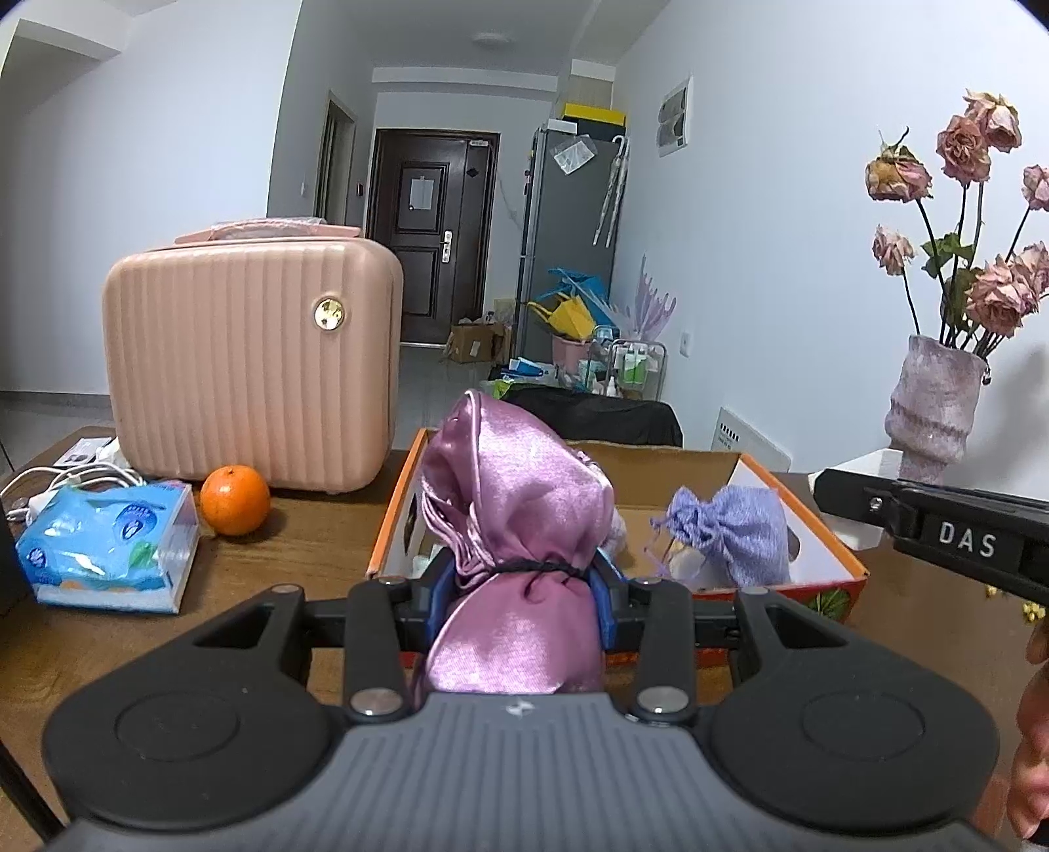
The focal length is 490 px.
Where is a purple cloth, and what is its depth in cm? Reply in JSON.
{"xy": [504, 489], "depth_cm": 12.8}
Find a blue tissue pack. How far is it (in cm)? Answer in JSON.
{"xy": [118, 548], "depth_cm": 23.9}
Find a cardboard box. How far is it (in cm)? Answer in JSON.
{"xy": [646, 480], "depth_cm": 47.8}
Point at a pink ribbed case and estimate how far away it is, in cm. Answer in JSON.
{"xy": [223, 371], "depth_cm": 37.1}
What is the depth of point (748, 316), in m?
1.372
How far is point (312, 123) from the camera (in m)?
2.426
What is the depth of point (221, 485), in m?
0.344
